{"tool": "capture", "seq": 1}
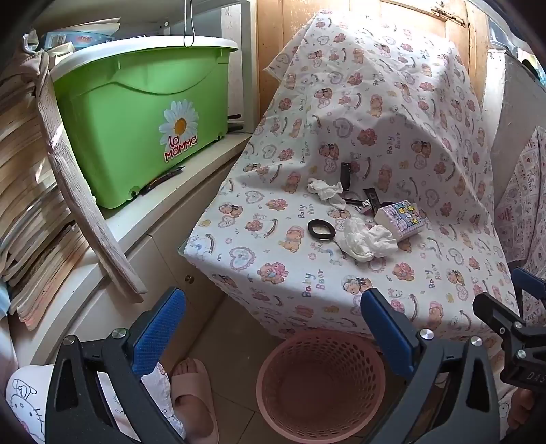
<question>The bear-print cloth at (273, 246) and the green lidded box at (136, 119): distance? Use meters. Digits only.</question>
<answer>0.291</answer>
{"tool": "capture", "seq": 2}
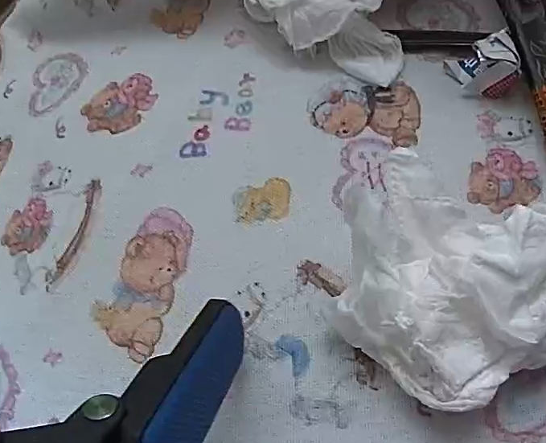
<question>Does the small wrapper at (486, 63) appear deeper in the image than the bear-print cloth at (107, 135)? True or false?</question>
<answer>false</answer>
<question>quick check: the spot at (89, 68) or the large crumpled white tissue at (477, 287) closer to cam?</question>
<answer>large crumpled white tissue at (477, 287)</answer>
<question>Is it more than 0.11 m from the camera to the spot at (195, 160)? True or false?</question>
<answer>true</answer>
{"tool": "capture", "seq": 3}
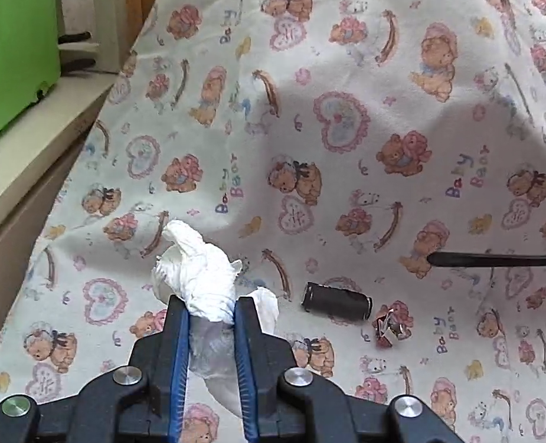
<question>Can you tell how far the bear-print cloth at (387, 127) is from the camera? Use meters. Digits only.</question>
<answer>0.199</answer>
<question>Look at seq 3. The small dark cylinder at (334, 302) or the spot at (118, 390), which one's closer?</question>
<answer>spot at (118, 390)</answer>
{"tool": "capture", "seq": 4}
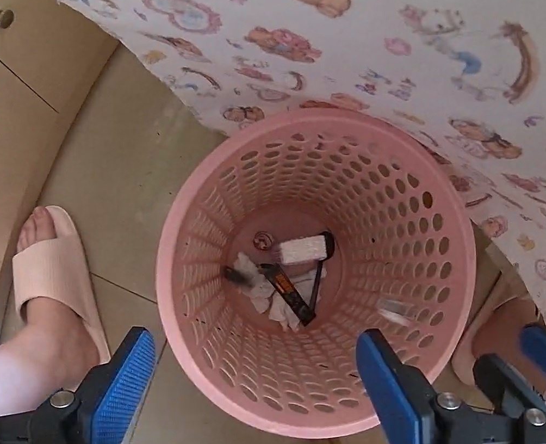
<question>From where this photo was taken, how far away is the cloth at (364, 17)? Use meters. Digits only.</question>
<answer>0.084</answer>
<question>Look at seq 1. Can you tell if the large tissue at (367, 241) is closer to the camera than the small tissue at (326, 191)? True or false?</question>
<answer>true</answer>
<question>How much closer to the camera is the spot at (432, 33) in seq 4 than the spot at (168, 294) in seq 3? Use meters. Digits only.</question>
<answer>0.052</answer>
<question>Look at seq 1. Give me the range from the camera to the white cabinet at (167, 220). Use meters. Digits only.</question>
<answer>0.340</answer>
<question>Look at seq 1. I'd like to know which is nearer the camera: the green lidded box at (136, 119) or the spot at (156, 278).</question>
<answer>green lidded box at (136, 119)</answer>
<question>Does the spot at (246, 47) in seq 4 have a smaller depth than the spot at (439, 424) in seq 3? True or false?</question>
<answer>false</answer>
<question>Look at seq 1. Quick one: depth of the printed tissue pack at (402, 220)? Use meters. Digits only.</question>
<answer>0.251</answer>
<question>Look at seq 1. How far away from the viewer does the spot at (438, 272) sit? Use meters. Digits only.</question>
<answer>0.212</answer>
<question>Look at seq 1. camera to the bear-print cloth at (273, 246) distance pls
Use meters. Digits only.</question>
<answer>0.264</answer>
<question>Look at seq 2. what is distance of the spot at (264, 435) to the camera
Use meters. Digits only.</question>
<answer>0.120</answer>
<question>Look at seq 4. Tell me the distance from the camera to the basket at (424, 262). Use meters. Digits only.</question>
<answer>0.289</answer>
